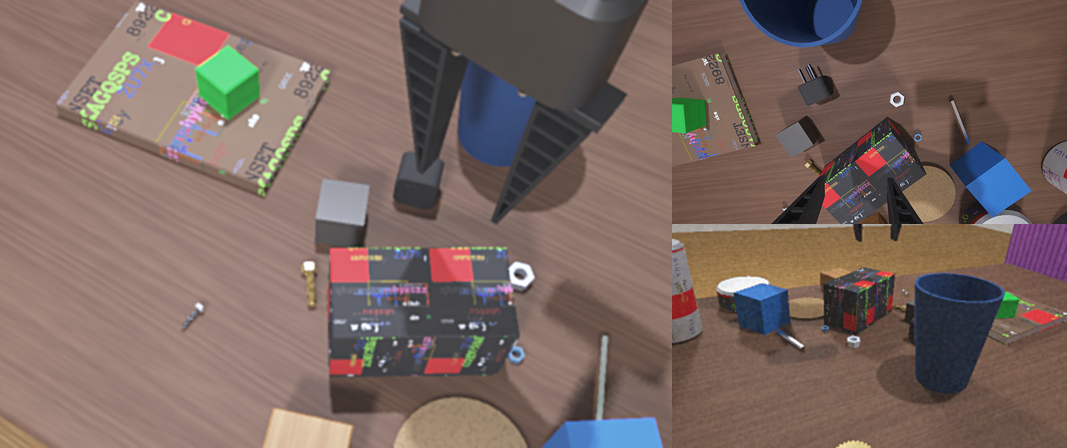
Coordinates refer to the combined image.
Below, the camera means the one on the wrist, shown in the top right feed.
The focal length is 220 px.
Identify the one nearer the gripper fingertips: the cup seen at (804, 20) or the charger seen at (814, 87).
the charger
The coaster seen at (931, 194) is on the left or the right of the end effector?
right
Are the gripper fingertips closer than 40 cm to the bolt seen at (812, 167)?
yes
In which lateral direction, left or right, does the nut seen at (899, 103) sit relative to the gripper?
right
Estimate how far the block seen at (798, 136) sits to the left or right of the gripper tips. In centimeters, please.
7.4 cm left
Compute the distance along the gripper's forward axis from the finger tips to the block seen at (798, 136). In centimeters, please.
9.7 cm
